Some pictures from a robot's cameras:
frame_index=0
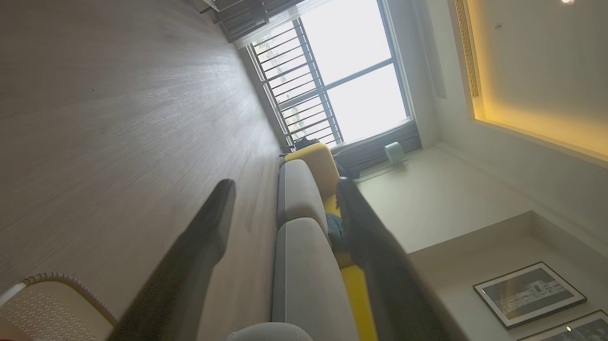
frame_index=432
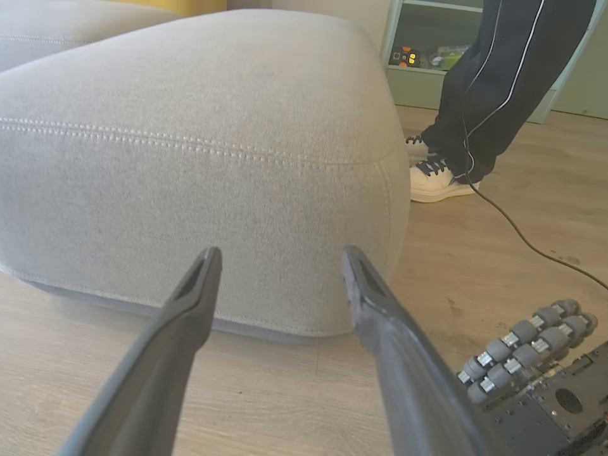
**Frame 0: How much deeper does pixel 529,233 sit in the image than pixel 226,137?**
2.5 feet

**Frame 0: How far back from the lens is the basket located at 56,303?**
1.2 feet

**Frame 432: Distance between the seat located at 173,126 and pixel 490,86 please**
2.4 feet

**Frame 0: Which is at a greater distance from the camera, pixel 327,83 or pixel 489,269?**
pixel 327,83

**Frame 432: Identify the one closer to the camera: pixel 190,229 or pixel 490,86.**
pixel 190,229

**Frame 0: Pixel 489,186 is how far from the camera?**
9.2 feet

